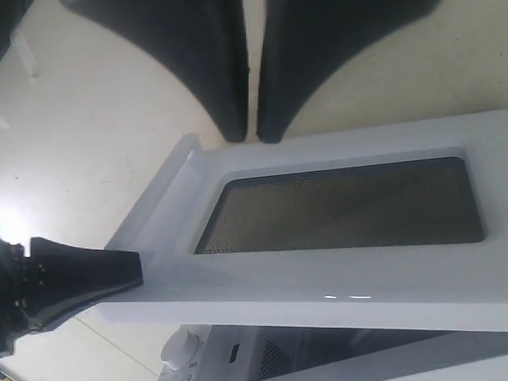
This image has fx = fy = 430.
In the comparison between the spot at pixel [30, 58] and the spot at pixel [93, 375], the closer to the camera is the spot at pixel [30, 58].
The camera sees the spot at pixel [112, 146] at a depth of 571 millimeters.
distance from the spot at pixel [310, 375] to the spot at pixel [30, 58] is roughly 472 millimeters
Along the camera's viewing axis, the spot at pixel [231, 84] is 84 millimeters out.
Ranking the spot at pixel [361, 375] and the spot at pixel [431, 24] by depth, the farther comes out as the spot at pixel [431, 24].
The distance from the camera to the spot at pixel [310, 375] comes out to 382 millimeters.
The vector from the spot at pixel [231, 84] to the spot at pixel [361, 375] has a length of 321 millimeters.
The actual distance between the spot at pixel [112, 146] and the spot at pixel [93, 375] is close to 649 millimeters.
